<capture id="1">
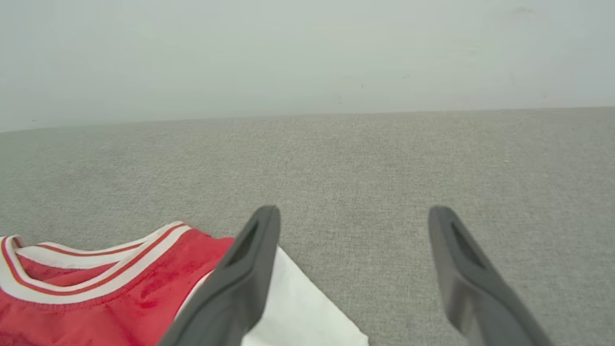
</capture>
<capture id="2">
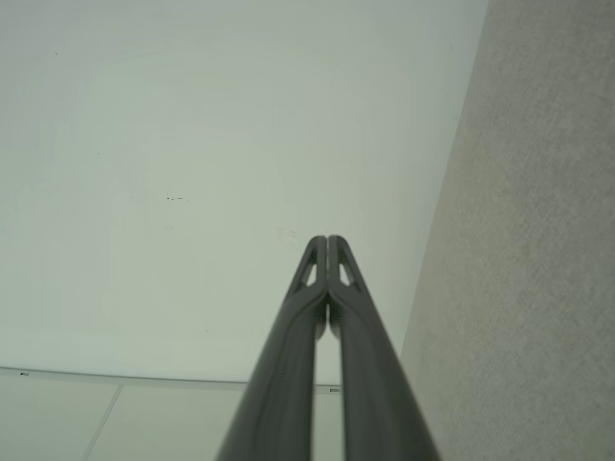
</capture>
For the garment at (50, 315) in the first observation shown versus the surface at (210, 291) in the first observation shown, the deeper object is the garment at (50, 315) in the first observation shown.
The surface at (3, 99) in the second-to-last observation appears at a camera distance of 80.1 centimeters.
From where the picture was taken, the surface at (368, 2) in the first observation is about 54.0 centimeters away.
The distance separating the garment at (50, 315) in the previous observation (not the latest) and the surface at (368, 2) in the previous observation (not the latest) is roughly 50.8 centimeters.
